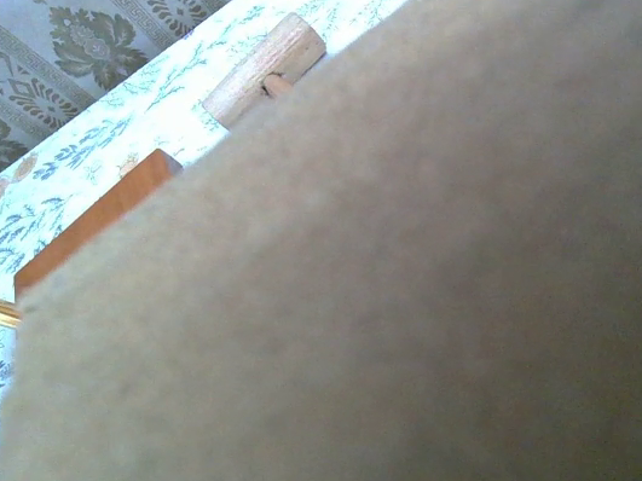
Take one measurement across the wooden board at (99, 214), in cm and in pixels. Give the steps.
True size ≈ 12.1 cm
Edges: (15, 283), (171, 157)
Apparent size = √((171 - 15)² + (283 - 157)²) = 201 px
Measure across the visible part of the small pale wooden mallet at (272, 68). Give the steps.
True size ≈ 7.1 cm
Edges: (219, 122), (312, 29)
Apparent size = √((312 - 219)² + (122 - 29)²) = 132 px
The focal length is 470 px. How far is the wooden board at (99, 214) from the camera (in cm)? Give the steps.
Depth = focal length × true size / apparent size = 470 × 12.1 / 201 = 28.3 cm
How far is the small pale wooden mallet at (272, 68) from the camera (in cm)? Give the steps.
Depth = focal length × true size / apparent size = 470 × 7.1 / 132 = 25.3 cm
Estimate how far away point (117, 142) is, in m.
0.336
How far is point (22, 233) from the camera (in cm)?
33.9
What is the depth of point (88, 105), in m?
0.402
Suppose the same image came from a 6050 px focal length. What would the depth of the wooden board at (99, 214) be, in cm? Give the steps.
Depth = focal length × true size / apparent size = 6050 × 12.1 / 201 = 364.2 cm
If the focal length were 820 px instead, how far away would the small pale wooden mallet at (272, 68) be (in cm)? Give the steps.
Depth = focal length × true size / apparent size = 820 × 7.1 / 132 = 44.1 cm
